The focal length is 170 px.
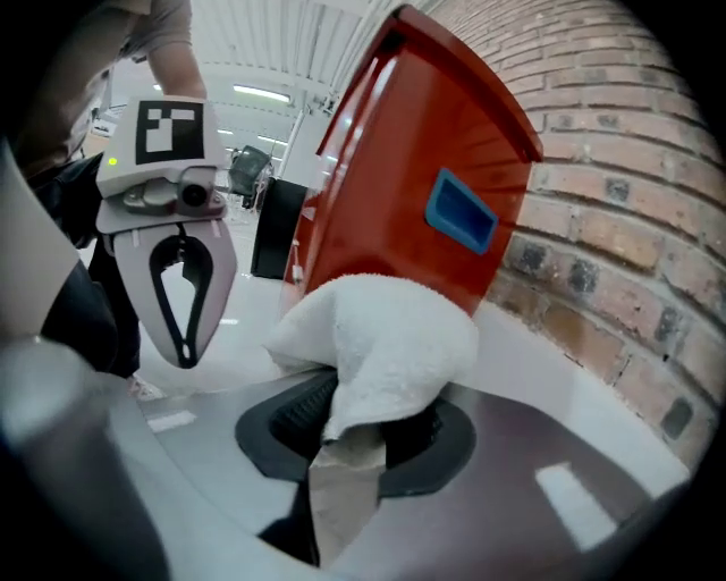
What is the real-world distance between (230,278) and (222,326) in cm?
45.6

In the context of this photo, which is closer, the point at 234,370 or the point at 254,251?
the point at 234,370

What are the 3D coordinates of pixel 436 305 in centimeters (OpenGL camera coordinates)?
(4.0, -1.0, -8.7)

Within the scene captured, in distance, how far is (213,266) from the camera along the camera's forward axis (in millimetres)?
106

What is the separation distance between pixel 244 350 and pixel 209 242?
39.6cm

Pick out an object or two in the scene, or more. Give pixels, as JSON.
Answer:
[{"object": "blue label", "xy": [458, 212]}, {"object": "cloth", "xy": [391, 335]}]

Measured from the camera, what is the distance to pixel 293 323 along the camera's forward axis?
101mm

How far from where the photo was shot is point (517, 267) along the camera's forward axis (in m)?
0.195

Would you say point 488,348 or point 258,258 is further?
point 258,258

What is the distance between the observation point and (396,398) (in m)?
0.065

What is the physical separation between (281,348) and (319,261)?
0.061 meters

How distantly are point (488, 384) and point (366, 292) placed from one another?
23.0 centimetres

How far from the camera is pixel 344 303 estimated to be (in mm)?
94

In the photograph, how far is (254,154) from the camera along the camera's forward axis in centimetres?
170.2

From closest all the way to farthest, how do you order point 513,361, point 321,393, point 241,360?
1. point 321,393
2. point 513,361
3. point 241,360

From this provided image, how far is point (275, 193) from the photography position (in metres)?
0.677

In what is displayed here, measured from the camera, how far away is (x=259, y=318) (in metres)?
0.534

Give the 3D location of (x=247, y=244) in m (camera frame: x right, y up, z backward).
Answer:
(-0.959, 0.358, -1.289)
